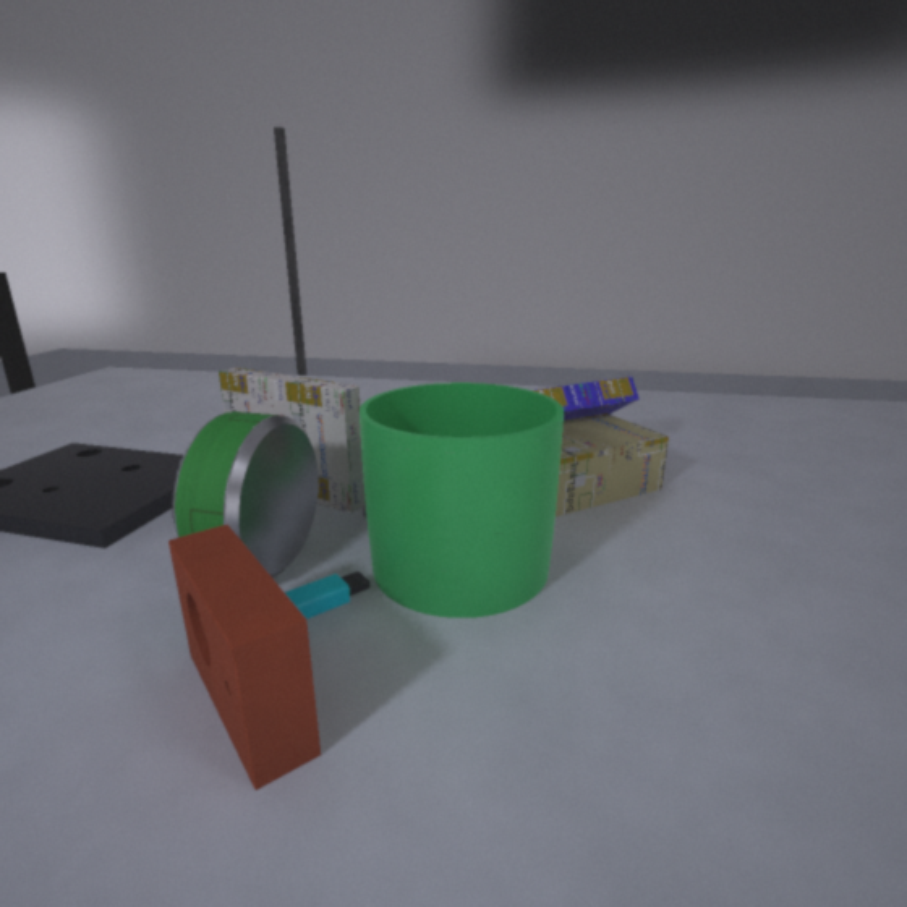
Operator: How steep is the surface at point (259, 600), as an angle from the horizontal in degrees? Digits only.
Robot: 0
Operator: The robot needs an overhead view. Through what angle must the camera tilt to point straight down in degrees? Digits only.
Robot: 69
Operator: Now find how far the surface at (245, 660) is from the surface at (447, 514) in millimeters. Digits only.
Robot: 106
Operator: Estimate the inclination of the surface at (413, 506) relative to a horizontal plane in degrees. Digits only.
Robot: 89
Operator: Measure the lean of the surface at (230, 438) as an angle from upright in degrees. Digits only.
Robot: 64
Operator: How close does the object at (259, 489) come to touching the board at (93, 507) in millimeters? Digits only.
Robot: 80
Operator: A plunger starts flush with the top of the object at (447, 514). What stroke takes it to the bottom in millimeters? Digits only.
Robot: 84
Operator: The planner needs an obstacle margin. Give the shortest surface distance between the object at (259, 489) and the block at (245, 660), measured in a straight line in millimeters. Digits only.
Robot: 17
